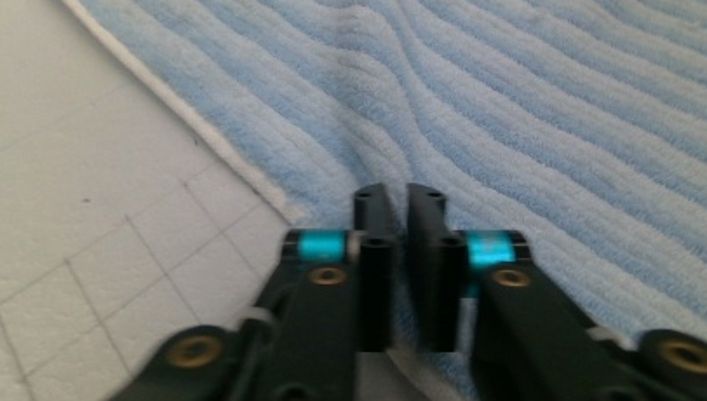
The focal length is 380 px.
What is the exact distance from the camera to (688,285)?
0.108m

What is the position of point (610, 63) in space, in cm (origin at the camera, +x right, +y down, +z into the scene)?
(10.9, -5.8, 15.8)

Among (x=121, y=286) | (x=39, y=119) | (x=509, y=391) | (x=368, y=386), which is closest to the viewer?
(x=509, y=391)

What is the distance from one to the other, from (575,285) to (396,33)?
0.120m

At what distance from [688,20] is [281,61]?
191mm

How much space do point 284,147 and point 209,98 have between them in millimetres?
40

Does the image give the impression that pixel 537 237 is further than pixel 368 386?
Yes

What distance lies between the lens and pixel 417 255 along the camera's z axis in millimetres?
81

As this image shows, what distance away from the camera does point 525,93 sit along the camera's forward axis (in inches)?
5.78

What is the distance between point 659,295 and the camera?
0.347 ft

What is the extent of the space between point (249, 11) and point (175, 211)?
106mm

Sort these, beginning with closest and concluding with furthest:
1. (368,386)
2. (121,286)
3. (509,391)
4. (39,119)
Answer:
(509,391) < (368,386) < (121,286) < (39,119)

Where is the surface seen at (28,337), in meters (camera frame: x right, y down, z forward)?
(-0.086, 0.036, 0.101)

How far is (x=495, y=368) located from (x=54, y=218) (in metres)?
0.132

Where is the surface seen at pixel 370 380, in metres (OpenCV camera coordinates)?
(0.004, 0.041, 0.086)

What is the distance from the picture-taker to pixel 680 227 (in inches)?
4.62

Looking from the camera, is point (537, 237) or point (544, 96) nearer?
point (537, 237)

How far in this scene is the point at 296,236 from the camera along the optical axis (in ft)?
0.268

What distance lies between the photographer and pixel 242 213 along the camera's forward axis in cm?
12.0

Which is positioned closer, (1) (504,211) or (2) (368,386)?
(2) (368,386)

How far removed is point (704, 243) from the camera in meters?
0.114

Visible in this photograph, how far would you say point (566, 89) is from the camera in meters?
0.149

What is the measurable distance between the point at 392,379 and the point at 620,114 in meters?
0.132
